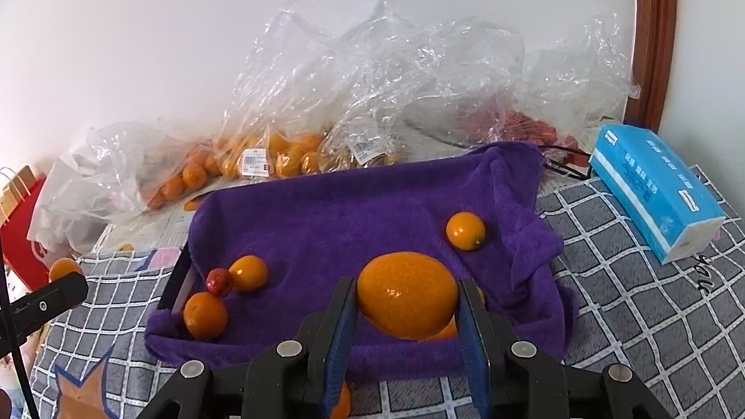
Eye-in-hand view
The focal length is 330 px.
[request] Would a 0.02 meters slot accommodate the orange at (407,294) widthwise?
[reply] nope
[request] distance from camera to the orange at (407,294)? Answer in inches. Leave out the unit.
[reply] 4.0
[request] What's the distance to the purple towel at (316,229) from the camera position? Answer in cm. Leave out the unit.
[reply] 32.6
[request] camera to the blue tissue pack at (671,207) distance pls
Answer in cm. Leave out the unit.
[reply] 21.7
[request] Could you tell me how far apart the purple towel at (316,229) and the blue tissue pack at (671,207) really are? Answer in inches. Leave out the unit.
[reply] 13.4
